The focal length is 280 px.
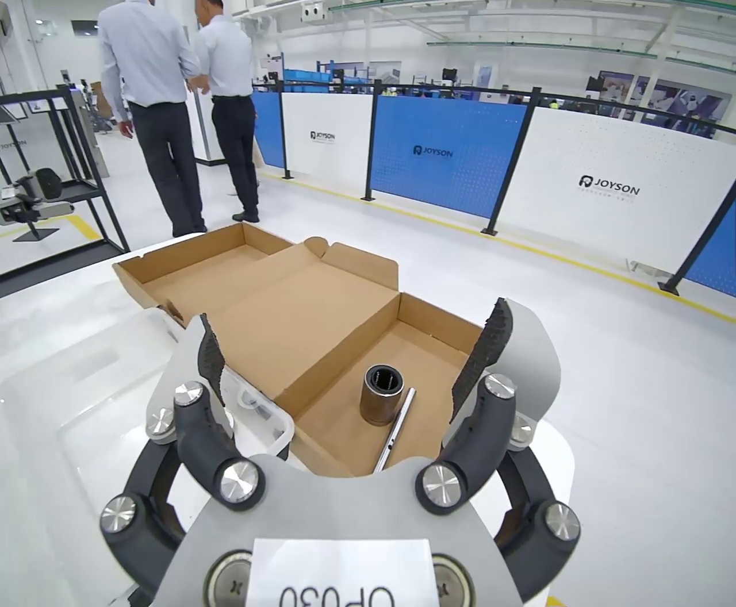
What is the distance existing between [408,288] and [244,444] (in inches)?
62.43

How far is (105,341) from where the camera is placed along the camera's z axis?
0.369 m

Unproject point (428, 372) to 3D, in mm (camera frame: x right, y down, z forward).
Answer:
(129, 122, 448)

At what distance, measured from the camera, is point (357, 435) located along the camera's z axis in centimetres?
36.6

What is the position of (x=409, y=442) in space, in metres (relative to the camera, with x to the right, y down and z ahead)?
(0.080, 0.189, 0.358)

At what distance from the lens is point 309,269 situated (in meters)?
0.583

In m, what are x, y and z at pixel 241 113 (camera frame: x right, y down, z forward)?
(-0.796, -1.393, 2.073)

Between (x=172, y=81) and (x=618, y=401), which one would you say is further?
(x=172, y=81)

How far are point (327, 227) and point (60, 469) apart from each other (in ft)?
7.891

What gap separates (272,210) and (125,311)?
2.504m

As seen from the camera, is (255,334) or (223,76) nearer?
(255,334)

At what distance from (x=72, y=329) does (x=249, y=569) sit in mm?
659

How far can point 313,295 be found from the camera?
1.672 ft

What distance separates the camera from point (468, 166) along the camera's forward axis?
2.497 metres

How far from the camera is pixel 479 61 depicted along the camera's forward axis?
3445 mm

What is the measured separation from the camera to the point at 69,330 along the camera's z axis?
19.60 inches

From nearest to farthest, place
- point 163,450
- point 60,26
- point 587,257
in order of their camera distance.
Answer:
1. point 163,450
2. point 587,257
3. point 60,26

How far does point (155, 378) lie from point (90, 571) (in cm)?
23.3

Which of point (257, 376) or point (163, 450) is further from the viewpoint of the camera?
point (257, 376)

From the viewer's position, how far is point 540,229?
7.906ft

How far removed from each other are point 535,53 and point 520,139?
2086mm

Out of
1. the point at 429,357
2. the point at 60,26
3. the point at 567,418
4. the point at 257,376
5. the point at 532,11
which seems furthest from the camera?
the point at 60,26

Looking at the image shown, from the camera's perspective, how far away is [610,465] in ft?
3.140
